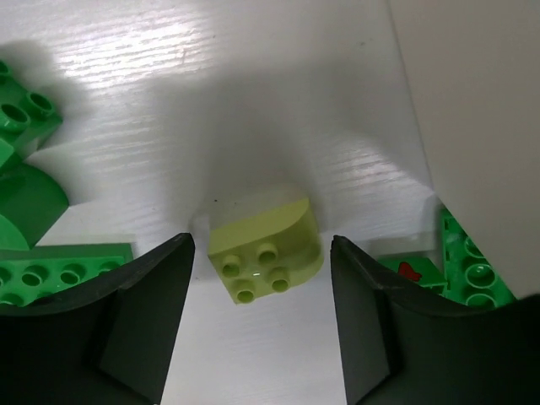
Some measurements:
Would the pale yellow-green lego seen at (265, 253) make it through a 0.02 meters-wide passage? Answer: no
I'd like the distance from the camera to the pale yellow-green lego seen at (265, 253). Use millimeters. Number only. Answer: 131
